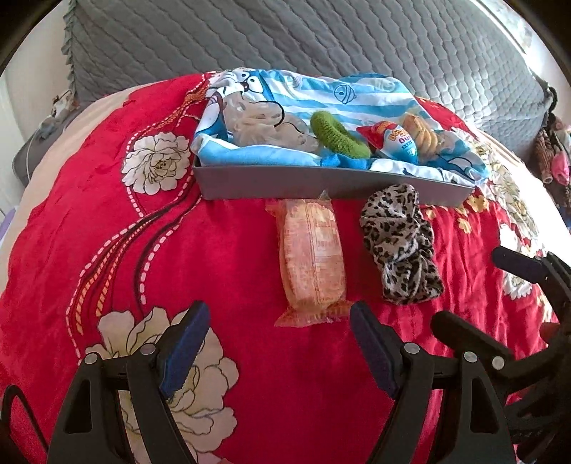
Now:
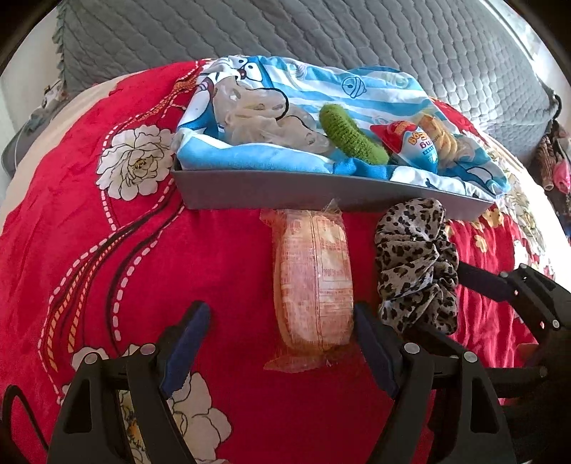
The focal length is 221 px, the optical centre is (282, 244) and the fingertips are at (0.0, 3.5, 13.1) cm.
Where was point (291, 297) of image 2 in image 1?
[293, 263]
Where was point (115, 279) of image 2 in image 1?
[142, 255]
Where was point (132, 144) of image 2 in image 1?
[153, 148]
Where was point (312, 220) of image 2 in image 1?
[306, 205]
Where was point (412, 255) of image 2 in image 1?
[397, 229]
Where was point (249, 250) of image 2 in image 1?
[257, 231]
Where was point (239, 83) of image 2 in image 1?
[244, 97]
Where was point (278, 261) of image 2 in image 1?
[281, 238]
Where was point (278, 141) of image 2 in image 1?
[276, 142]
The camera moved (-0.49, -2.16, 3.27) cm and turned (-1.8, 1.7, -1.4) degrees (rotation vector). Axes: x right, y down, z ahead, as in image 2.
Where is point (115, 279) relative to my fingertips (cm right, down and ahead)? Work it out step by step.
Match in image 1: (142, 255)
Lens distortion: too large to triangulate
Depth by eye ≈ 11.2 cm
Right of the camera ≈ -10.9 cm
Down from the camera ≈ 2.3 cm
Offset = (right, down, depth) - fingertips = (-10.9, 2.3, 11.2) - (0.0, 3.5, 13.1) = (-10.9, -1.2, -1.9) cm
Between the fingers? no
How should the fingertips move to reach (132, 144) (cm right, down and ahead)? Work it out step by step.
Match in image 1: (153, 148)
Lens distortion: too large to triangulate
Depth by eye ≈ 16.7 cm
Right of the camera ≈ -15.0 cm
Down from the camera ≈ -10.1 cm
Offset = (right, down, depth) - fingertips = (-15.0, -10.1, 16.7) - (0.0, 3.5, 13.1) = (-15.0, -13.6, 3.6) cm
Between the fingers? no
